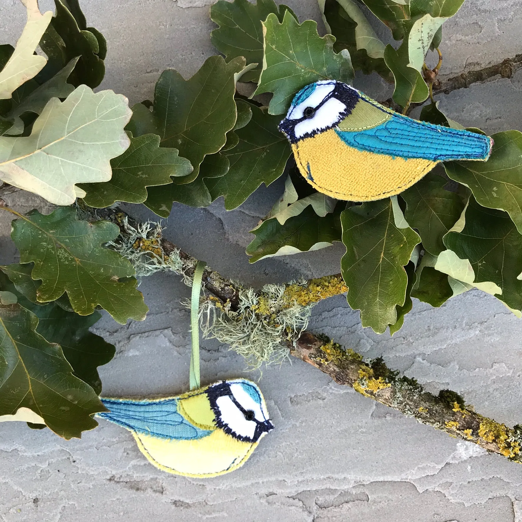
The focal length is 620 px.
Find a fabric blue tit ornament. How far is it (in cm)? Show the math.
Location: (196, 419)
Opposite edges: (98, 416), (264, 403)
Size in pixels = √((264 - 98)² + (416 - 403)²) = 167 px
Real size ≈ 9.6 cm
Depth = focal length · real size / size in pixels = 620 · 9.6 / 167 = 35.6 cm
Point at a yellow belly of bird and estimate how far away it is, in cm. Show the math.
Location: (354, 168)
Opposite edges: (295, 157), (418, 180)
Size in pixels = √((418 - 295)² + (180 - 157)²) = 125 px
Real size ≈ 5.9 cm
Depth = focal length · real size / size in pixels = 620 · 5.9 / 125 = 29.3 cm
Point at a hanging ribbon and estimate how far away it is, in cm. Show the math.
Location: (195, 325)
Opposite edges: (192, 389), (198, 261)
Size in pixels = √((198 - 192)² + (389 - 261)²) = 128 px
Real size ≈ 7.1 cm
Depth = focal length · real size / size in pixels = 620 · 7.1 / 128 = 34.4 cm
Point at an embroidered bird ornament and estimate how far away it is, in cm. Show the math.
Location: (367, 144)
Opposite edges: (279, 128), (486, 160)
Size in pixels = √((486 - 279)² + (160 - 128)²) = 209 px
Real size ≈ 9.7 cm
Depth = focal length · real size / size in pixels = 620 · 9.7 / 209 = 28.8 cm
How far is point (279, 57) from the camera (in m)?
0.284
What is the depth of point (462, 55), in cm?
33.8
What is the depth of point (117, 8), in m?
0.339
